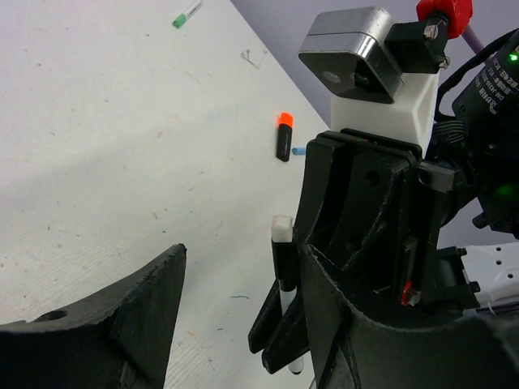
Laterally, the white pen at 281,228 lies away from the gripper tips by 0.6 inches to the right.
